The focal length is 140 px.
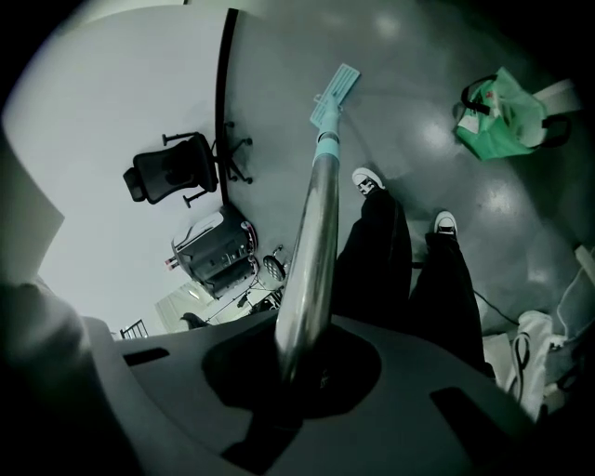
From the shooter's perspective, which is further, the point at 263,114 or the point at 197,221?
the point at 197,221

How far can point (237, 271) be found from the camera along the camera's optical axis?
7.660ft

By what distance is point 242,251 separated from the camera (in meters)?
1.922

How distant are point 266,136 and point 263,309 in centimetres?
224.5

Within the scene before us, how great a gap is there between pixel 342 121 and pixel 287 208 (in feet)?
2.531

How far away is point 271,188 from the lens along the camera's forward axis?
3.954 ft

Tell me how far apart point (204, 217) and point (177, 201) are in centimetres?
48.8

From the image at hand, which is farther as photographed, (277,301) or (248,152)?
(277,301)

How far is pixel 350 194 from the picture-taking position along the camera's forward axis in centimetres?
75.7

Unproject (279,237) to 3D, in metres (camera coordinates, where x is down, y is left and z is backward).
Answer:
(-0.014, 0.192, -1.517)

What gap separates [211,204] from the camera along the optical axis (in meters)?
1.819

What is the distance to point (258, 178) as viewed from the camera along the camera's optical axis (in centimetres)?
124.9

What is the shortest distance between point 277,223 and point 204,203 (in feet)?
3.864

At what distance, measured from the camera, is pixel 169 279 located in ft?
6.640

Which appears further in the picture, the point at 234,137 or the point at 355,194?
the point at 234,137

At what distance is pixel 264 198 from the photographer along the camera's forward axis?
1346 mm

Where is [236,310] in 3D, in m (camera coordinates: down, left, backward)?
(1.569, 1.328, -2.762)

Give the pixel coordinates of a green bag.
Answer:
(493,110)
